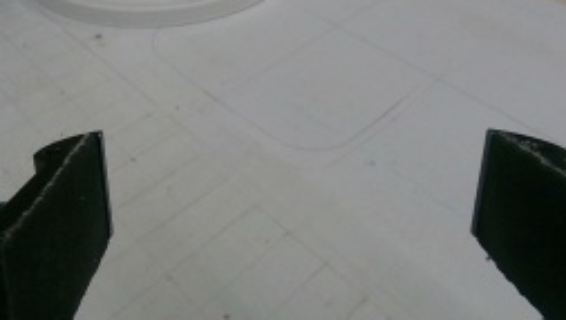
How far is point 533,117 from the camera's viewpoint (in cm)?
25.7

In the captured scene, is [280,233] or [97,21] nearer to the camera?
[280,233]

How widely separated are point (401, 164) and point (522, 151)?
14.0 cm

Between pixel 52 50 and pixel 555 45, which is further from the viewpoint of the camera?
pixel 555 45

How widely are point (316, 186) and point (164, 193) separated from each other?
67 mm

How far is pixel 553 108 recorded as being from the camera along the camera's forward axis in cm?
26.2

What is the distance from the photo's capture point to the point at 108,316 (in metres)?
0.174

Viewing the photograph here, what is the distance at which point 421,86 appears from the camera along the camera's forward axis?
10.60 inches

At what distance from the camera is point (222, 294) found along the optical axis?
0.599 feet

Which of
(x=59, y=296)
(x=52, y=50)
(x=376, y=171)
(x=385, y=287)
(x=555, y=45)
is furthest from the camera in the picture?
(x=555, y=45)

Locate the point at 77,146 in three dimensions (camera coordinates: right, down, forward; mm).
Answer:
(-38, -2, 88)

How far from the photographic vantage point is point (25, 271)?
66 millimetres

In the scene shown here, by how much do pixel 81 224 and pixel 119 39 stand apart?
0.226 m

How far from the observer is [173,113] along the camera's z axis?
246 millimetres

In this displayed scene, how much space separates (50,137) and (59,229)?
17.2 centimetres

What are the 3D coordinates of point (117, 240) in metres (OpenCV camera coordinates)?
(-0.068, 0.033, 0.195)

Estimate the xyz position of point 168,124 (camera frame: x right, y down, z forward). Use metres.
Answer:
(-0.058, -0.018, 0.240)

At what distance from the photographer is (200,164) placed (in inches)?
8.80

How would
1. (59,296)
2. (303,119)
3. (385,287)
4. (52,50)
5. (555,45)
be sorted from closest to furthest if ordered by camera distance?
1. (59,296)
2. (385,287)
3. (303,119)
4. (52,50)
5. (555,45)

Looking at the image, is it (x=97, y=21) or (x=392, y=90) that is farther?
(x=97, y=21)

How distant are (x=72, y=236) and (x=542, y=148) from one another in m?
0.085

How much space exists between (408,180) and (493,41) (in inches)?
5.18

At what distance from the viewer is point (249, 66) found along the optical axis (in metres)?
0.274
